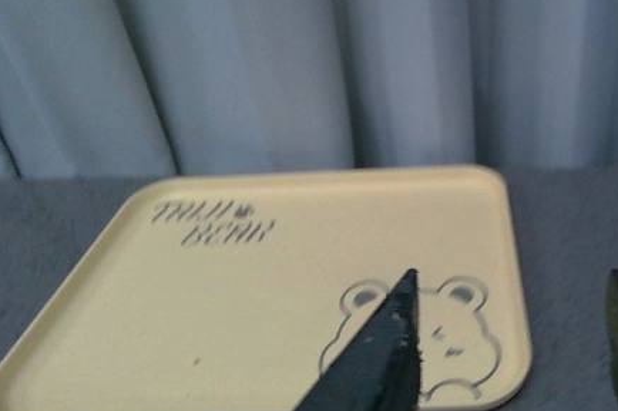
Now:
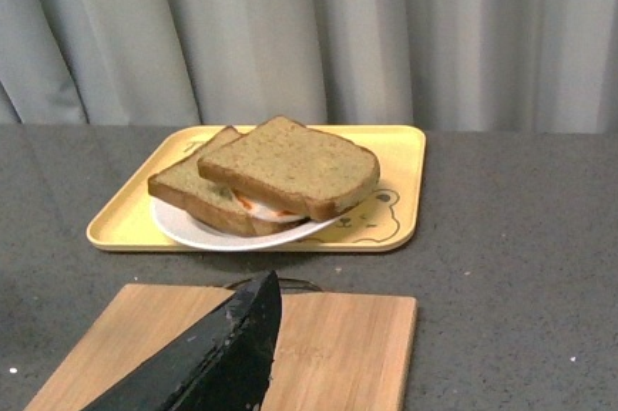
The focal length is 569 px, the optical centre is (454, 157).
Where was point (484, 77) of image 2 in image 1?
[583, 93]
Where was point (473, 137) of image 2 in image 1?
[567, 177]
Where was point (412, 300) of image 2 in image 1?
out of view
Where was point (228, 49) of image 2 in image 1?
[209, 69]
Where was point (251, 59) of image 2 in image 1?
[243, 82]
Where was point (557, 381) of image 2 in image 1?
out of view
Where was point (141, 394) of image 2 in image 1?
on the gripper
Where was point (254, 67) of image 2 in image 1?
[248, 94]
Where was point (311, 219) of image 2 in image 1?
hidden
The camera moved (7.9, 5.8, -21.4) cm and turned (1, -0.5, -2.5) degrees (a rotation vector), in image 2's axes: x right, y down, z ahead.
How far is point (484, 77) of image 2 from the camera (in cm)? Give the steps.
In image 1: (583, 93)
Lens distortion: small
Corrected for the turn = (583, 93) rotated by (-1, 0.5, 2.5) degrees = (590, 109)
Disparity in x = 590 - 484 = 106 px
Pixels from centre = 590 - 454 = 136 px
Depth = (focal length * move right - pixels from centre * move ahead) / disparity = (569 * 7.9 - 136 * (-21.4)) / 106 = (4495.1 - (-2910.4)) / 106 = 7405.5 / 106 = 69.9 cm
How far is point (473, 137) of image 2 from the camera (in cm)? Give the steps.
In image 1: (567, 177)
Lens distortion: small
Corrected for the turn = (567, 177) rotated by (-1, 0.5, 2.5) degrees = (571, 192)
Disparity in x = 571 - 473 = 98 px
Pixels from centre = 571 - 454 = 117 px
Depth = (focal length * move right - pixels from centre * move ahead) / disparity = (569 * 7.9 - 117 * (-21.4)) / 98 = (4495.1 - (-2503.8)) / 98 = 6998.9 / 98 = 71.4 cm
